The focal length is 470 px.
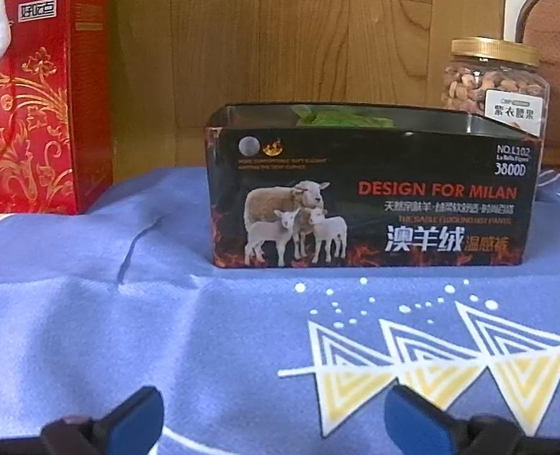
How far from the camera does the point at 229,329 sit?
0.216 meters

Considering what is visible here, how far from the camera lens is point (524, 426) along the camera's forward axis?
0.157 m

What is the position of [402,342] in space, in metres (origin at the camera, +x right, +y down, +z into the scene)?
(0.057, 0.053, 0.210)

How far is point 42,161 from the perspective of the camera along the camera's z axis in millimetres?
345

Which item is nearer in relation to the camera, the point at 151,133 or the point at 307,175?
the point at 307,175

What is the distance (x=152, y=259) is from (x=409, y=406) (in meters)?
0.197

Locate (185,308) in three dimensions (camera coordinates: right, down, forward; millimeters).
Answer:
(-47, 40, 229)

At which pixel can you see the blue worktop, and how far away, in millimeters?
[17,331], 205 millimeters

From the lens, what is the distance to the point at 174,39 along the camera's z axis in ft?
1.445

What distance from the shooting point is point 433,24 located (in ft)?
1.461

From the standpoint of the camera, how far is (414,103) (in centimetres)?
48.3

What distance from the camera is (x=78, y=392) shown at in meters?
0.175

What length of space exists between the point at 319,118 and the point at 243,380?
22.1cm

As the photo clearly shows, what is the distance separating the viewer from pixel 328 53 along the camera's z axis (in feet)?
1.496

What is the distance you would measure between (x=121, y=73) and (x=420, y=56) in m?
0.309

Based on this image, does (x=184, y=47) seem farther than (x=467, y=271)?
Yes

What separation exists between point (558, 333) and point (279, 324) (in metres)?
0.145
